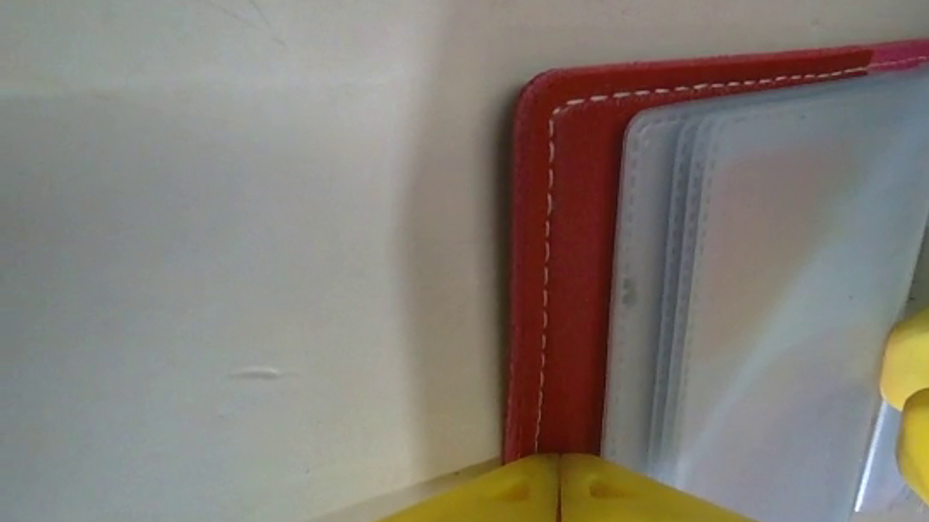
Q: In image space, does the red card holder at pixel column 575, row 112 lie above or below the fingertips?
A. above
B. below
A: A. above
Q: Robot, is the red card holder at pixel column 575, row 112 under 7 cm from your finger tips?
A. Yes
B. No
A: A. Yes
